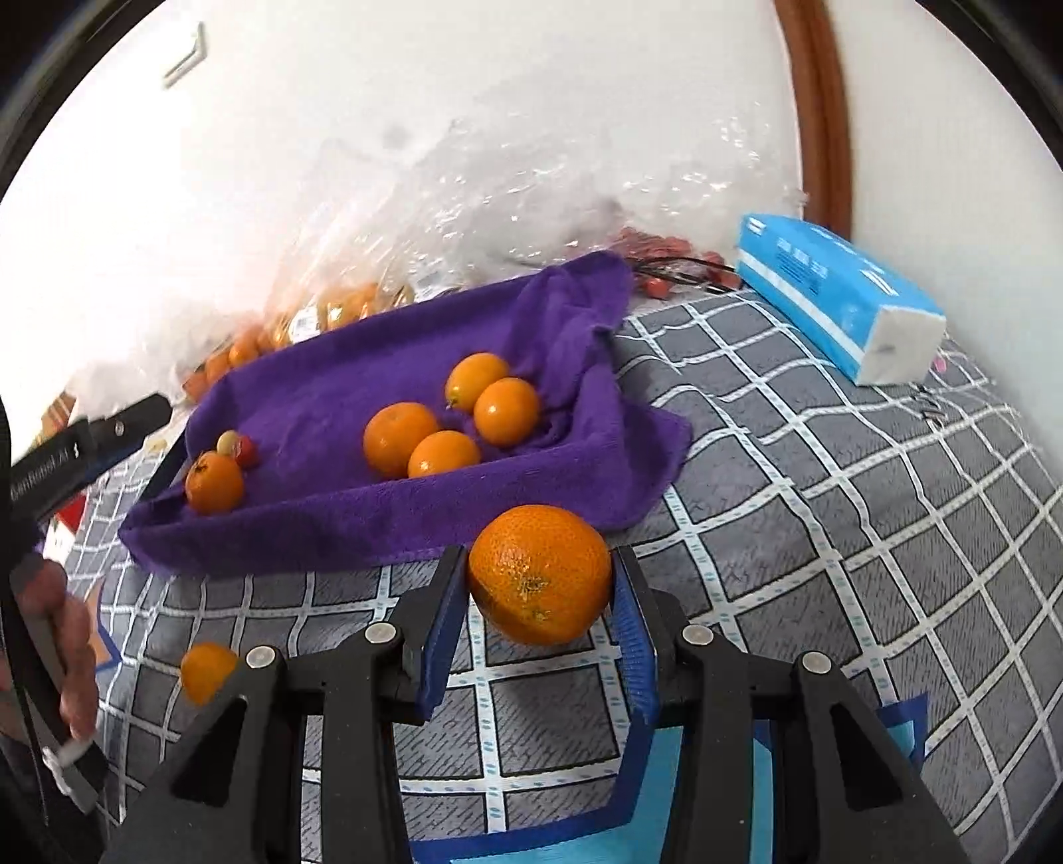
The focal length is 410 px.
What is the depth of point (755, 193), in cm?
31.5
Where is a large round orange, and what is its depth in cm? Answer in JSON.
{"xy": [540, 571], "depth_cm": 10.0}
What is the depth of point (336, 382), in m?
0.301
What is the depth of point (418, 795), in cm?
9.1
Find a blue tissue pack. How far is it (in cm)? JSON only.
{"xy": [858, 310], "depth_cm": 16.5}
